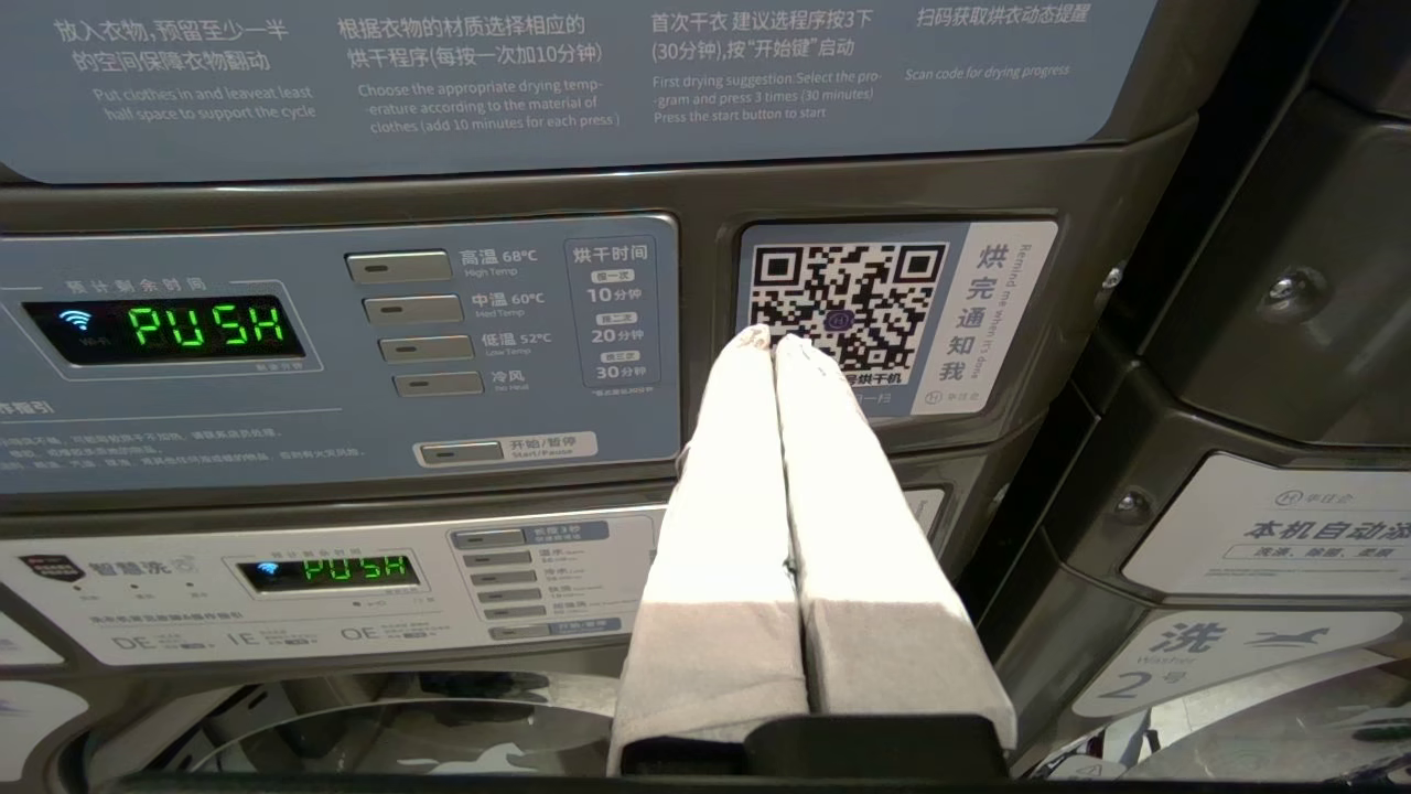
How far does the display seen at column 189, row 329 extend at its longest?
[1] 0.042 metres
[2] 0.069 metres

2

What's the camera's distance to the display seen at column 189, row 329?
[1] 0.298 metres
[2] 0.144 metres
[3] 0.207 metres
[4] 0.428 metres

3

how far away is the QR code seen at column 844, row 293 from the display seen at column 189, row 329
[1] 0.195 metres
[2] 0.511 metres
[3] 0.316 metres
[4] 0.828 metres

1

